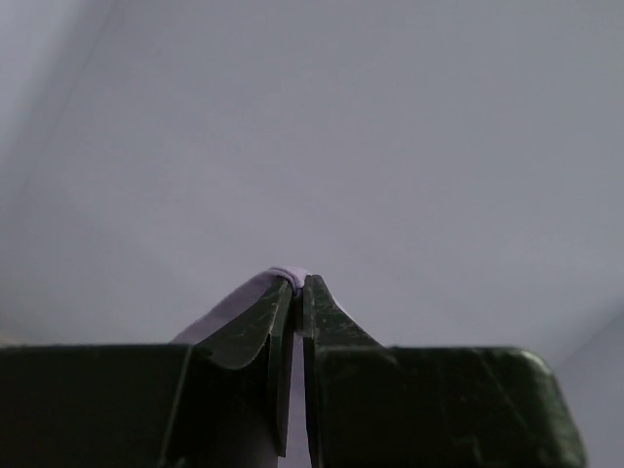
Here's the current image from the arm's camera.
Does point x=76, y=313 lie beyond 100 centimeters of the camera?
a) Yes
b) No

b) No

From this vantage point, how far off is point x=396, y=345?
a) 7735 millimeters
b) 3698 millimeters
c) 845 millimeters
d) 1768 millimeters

c) 845 millimeters

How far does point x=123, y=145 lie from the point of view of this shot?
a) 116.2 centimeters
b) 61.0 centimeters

b) 61.0 centimeters

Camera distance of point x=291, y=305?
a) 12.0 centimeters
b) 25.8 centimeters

a) 12.0 centimeters

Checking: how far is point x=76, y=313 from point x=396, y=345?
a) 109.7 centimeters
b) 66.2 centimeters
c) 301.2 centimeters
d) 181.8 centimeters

b) 66.2 centimeters

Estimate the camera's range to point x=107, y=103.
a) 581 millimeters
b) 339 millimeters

a) 581 millimeters

